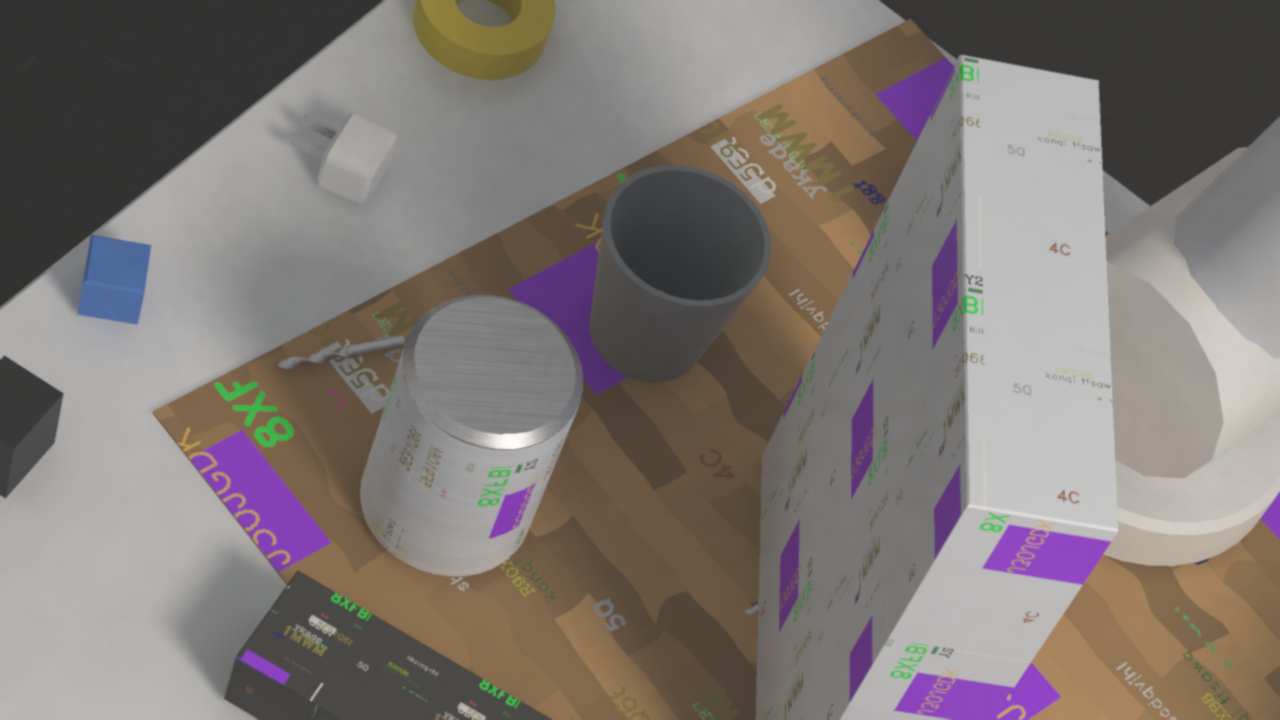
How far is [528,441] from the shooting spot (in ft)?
4.549

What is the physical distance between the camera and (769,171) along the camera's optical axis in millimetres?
1633

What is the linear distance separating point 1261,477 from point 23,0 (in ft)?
3.898

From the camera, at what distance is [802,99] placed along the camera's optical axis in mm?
1662

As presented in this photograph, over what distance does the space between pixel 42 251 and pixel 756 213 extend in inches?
37.07

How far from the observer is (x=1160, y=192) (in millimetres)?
2607

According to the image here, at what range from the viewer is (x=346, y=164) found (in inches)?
60.93

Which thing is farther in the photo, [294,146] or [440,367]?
[294,146]

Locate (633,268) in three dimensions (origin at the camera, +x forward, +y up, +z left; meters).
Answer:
(1.562, 0.041, 0.003)

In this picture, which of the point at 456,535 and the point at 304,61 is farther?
the point at 304,61

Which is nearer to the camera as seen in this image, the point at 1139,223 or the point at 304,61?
the point at 1139,223

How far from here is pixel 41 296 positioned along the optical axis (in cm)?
150.2

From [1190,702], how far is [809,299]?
0.251 meters

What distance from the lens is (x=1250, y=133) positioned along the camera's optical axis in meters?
2.662

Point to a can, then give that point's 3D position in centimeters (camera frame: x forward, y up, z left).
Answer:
[470,434], at (138.1, -2.9, 6.7)

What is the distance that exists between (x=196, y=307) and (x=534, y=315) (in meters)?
0.180

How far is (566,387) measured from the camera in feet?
4.600

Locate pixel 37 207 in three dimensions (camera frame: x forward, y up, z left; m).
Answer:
(2.363, 0.103, 0.408)
